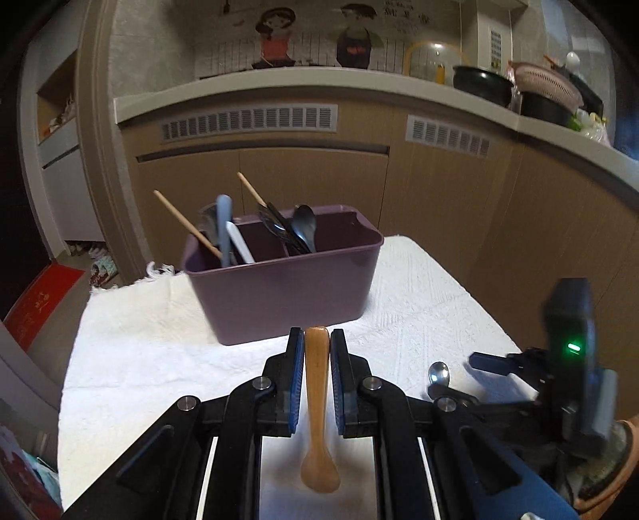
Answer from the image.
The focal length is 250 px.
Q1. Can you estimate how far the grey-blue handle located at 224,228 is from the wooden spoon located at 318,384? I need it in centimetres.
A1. 18.4

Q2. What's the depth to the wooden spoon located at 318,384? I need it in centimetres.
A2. 11.5

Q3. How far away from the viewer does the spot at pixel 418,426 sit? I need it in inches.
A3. 2.4

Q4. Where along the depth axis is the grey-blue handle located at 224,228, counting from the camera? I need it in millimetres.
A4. 236

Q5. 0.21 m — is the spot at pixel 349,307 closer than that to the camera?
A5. No

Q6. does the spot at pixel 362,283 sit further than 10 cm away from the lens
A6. Yes

